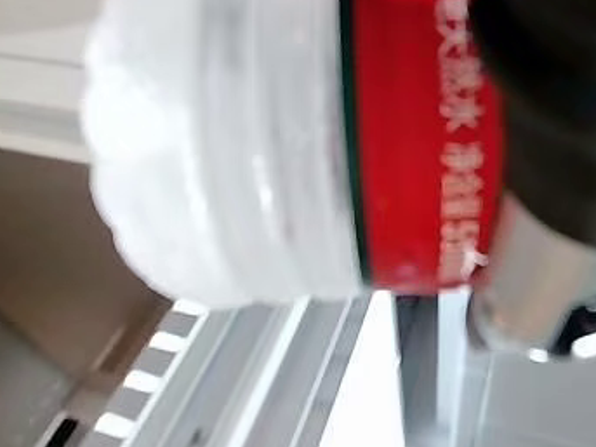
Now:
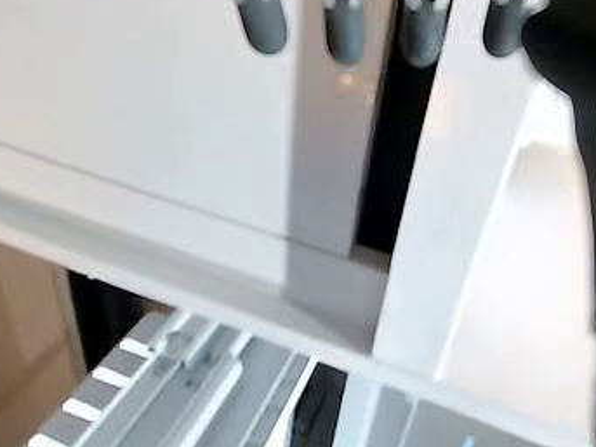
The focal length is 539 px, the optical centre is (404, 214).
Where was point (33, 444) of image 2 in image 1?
[154, 343]
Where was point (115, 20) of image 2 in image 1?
out of view
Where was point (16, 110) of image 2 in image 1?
[30, 17]
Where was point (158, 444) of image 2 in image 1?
[264, 326]
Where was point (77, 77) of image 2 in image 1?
out of view
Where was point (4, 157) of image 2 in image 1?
[38, 72]
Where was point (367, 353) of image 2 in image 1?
hidden
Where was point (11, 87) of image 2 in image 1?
out of view
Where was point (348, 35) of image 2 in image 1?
moved
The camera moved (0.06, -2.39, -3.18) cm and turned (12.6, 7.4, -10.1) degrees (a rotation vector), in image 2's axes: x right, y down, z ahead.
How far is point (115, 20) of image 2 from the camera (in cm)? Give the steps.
In image 1: out of view, so can't triangulate
Estimated depth ~ 32.2 cm
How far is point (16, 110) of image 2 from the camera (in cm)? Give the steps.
In image 1: (30, 17)
Lens distortion: small
Without the rotation = (30, 17) rotated by (-12.6, -7.4, 10.1) degrees = (-19, 62)
Parallax in y = 62 - 110 = -48 px
Pixels from centre = 62 - 214 = -152 px
Depth = (focal length * move down - pixels from centre * move ahead) / parallax = (539 * (-2.39) - (-152) * (-3.18)) / (-48) = (-1288.21 - 483.36) / (-48) = -1771.57 / (-48) = 36.9 cm
